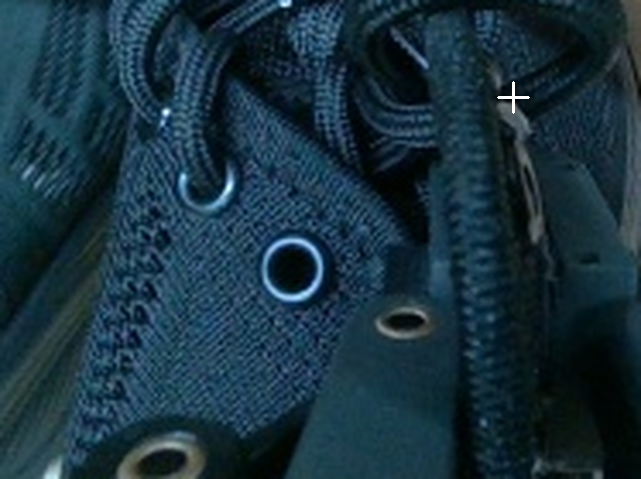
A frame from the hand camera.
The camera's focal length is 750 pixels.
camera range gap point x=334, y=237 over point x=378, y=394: 0.040 m.
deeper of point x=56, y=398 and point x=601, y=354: Point x=56, y=398.
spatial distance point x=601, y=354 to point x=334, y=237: 0.043 m.
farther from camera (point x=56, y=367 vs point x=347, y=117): Point x=56, y=367.
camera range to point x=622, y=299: 0.077 m.
